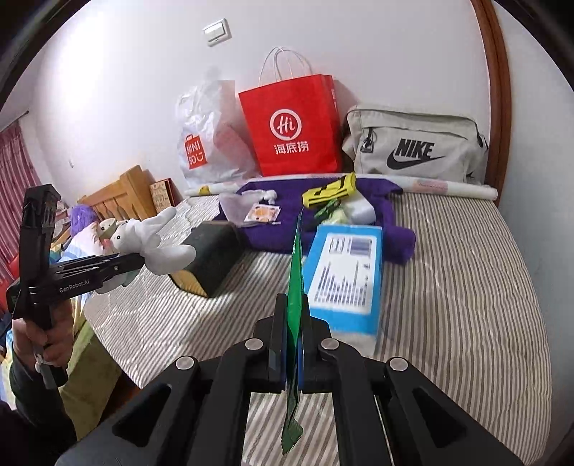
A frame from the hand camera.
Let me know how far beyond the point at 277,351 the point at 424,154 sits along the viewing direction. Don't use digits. Thirty-two centimetres
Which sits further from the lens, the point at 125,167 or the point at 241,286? The point at 125,167
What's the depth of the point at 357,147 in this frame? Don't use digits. Forty-nine centimetres
